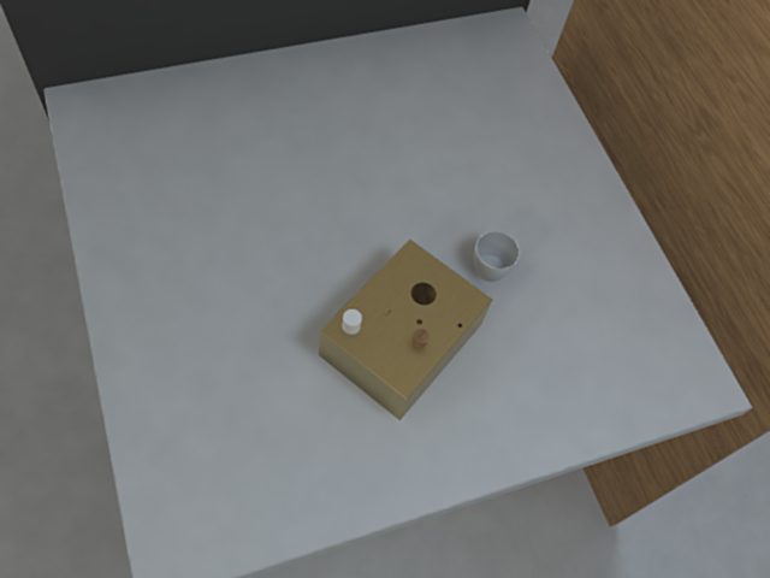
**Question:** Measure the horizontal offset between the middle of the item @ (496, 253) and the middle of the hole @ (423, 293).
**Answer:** 0.128 metres

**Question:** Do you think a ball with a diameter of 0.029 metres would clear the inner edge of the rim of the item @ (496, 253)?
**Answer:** Yep

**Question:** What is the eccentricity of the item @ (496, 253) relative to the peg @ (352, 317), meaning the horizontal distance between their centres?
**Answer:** 0.225 metres

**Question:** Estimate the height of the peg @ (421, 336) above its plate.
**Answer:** 0.012 metres

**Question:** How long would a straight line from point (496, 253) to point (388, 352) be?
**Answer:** 0.241 metres

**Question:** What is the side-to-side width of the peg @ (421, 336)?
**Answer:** 0.019 metres

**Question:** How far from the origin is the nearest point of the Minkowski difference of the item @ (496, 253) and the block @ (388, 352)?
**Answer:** 0.046 metres

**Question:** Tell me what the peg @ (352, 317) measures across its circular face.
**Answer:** 0.021 metres

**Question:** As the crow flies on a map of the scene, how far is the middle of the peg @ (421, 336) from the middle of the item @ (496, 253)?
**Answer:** 0.177 metres

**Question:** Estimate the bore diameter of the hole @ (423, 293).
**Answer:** 0.031 metres

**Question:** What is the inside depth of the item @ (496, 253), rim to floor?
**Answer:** 0.045 metres

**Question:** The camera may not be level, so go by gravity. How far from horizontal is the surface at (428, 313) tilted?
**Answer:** 0 degrees

